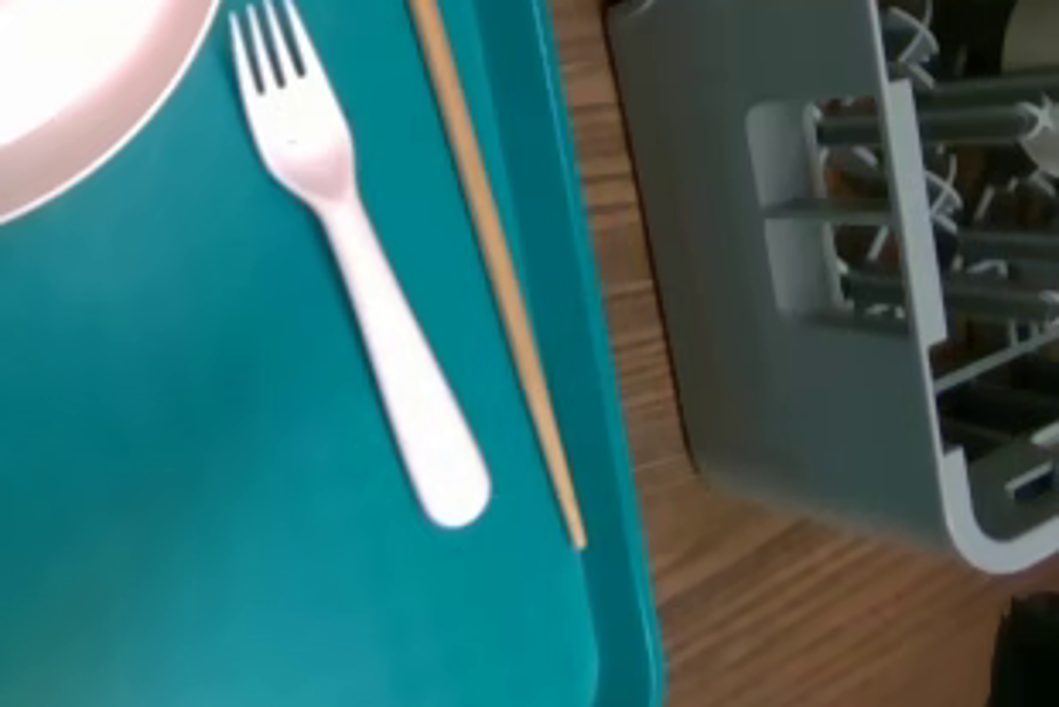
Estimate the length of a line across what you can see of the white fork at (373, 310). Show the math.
True span ≈ 15.7 cm
Edges: (251, 8), (460, 524)
Apparent span = √((460 − 251)² + (524 − 8)²) = 557 px
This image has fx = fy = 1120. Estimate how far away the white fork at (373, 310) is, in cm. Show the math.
Distance from the camera = focal length × true span / apparent span = 1120 × 15.7 / 557 = 31.6 cm
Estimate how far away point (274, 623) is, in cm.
31.1
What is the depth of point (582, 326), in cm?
33.4
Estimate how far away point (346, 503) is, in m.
0.317
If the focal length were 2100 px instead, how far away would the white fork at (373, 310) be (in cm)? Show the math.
Distance from the camera = focal length × true span / apparent span = 2100 × 15.7 / 557 = 59.2 cm
